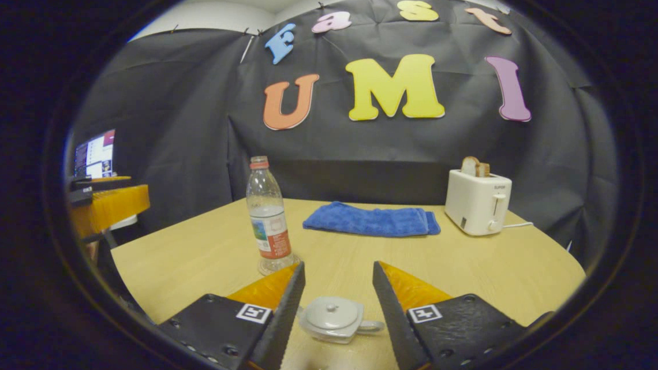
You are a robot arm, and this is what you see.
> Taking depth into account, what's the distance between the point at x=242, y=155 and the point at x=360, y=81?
approx 84.0 cm
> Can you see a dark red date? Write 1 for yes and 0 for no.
0
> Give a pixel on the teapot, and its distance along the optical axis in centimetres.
x=335, y=318, 13.7 cm
